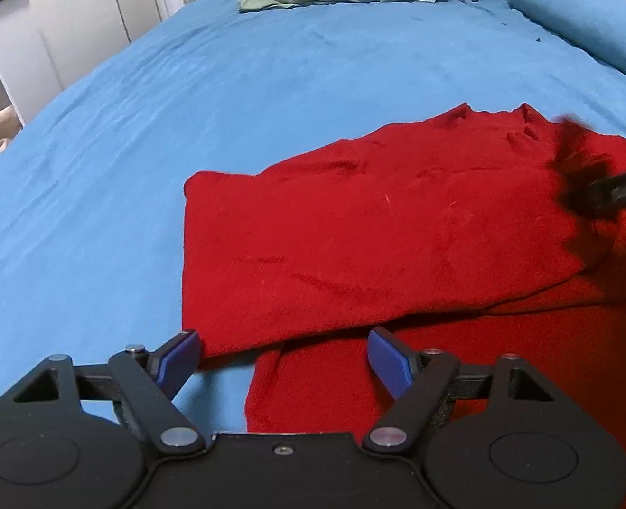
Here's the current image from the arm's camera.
Of the spot at (393, 293) and the blue bed sheet at (144, 139), the shallower in depth is the spot at (393, 293).
The estimated depth of the spot at (304, 385) from the camera is fifteen centimetres.
The estimated depth of the spot at (303, 330) from the camera is sixteen centimetres.
The spot at (198, 146) has a depth from the camera of thirty-one centimetres.
The camera is separated from the spot at (352, 120) by thirty-two centimetres.
Of the spot at (498, 325) and the spot at (506, 108), the more remote from the camera is the spot at (506, 108).
The Euclidean distance from the spot at (304, 385) to the blue bed sheet at (144, 139) measures thirty-one centimetres.
